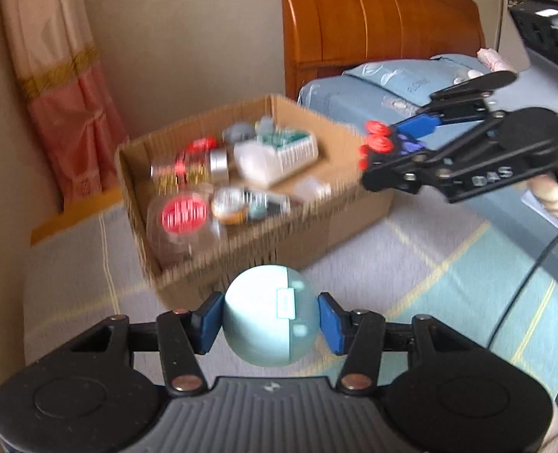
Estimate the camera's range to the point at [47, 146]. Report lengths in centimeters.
Depth: 58.1 centimeters.
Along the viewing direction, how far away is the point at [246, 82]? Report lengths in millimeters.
1112 millimeters.
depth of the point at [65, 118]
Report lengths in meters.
I'd say 0.553 meters.
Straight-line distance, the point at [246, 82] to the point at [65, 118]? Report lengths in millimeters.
Close to 768 millimeters.
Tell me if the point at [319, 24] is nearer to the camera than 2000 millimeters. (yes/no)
yes
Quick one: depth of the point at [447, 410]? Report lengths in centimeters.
Looks like 4.4 centimeters.
